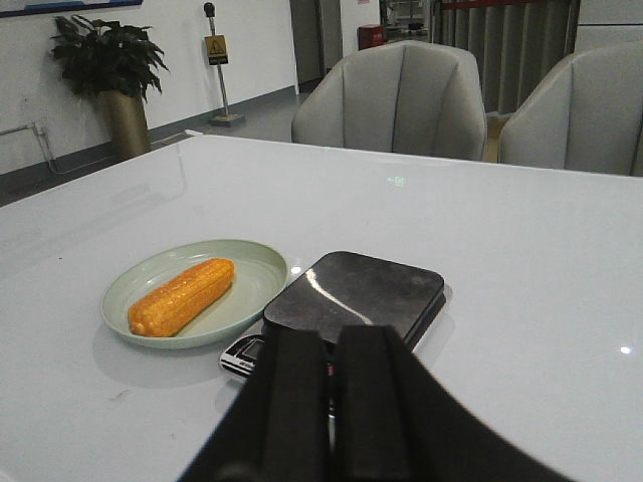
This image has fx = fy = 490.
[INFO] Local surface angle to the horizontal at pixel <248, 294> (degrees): 3 deg
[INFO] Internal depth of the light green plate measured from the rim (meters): 0.02 m
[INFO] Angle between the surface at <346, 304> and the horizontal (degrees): 1 deg
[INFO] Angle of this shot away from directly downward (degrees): 63 deg
